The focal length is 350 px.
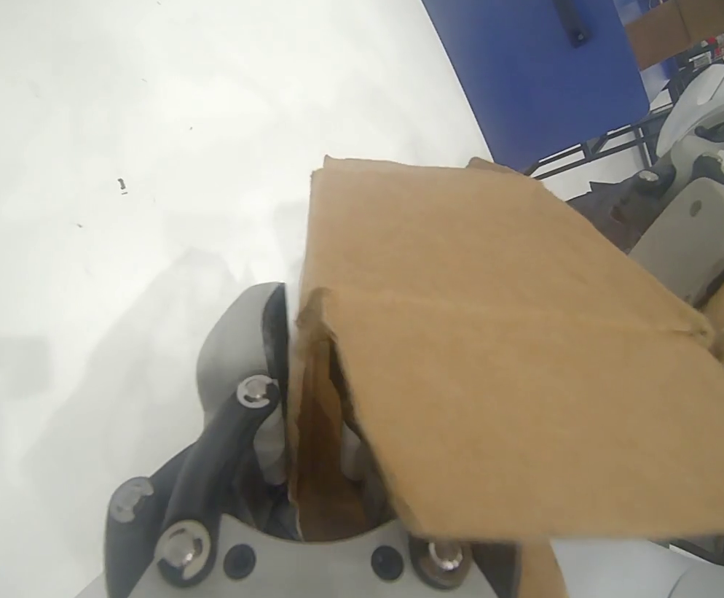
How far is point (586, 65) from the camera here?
1.784 ft

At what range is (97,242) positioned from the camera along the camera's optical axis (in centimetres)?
22.1

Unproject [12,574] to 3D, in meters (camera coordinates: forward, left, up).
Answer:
(0.161, 0.210, -0.166)

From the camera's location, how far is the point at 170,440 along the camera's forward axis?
0.761ft

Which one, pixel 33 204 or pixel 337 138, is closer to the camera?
pixel 33 204

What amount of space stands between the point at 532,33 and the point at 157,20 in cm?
53.7

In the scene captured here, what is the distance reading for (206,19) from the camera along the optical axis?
300 mm

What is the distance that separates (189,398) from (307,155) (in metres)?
0.25

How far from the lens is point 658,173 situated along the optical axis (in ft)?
0.52

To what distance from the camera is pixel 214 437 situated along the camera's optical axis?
74 millimetres

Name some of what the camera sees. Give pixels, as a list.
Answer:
- carton (483, 346)

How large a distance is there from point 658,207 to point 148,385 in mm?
305

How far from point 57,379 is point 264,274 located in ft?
0.56

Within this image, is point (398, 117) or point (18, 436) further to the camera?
point (398, 117)

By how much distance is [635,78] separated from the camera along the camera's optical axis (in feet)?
1.72

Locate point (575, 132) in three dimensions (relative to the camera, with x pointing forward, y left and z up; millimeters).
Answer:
(593, -336, 263)

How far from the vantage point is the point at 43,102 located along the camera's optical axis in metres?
0.21

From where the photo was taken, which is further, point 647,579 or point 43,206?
point 647,579
